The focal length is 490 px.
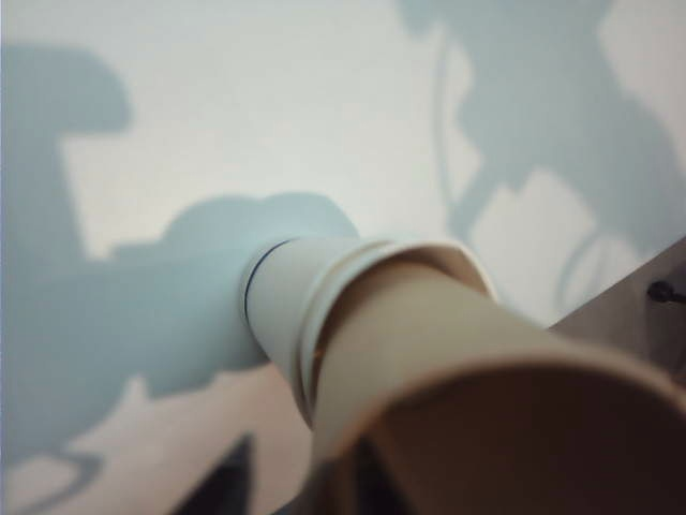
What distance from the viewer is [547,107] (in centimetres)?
29.2

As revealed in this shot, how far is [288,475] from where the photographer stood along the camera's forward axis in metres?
0.244

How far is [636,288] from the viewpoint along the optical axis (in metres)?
1.416

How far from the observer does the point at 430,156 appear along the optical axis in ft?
0.847

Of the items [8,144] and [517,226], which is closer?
[8,144]

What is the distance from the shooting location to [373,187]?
0.245m

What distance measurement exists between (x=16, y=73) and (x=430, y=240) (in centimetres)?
19.5

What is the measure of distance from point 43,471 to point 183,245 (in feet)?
0.343

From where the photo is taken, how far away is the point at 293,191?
0.226m

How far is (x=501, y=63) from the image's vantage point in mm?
272

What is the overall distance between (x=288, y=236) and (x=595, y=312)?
1324 millimetres

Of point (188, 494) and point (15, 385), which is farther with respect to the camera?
point (188, 494)

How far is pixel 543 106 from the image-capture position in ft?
0.954

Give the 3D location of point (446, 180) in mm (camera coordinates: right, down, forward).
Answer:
(51, -43, 265)

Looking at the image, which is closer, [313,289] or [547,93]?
[313,289]

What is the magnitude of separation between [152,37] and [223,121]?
0.132 feet

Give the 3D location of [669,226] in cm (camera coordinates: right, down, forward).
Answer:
(23.6, -2.4, 36.4)

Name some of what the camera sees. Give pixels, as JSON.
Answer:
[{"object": "tan cup", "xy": [450, 376]}]
